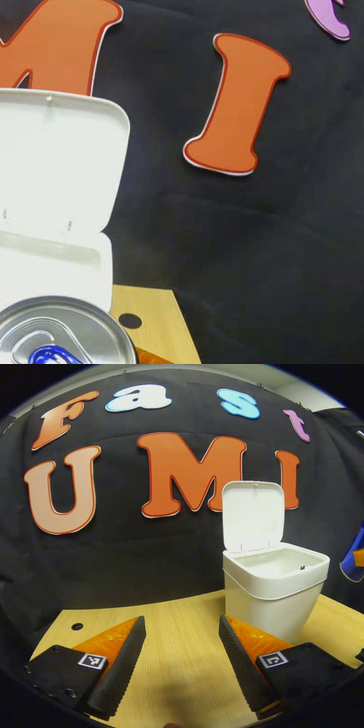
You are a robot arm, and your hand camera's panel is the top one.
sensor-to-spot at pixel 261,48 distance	18.9 in
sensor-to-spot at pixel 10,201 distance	13.1 in
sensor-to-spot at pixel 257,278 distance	27.2 in
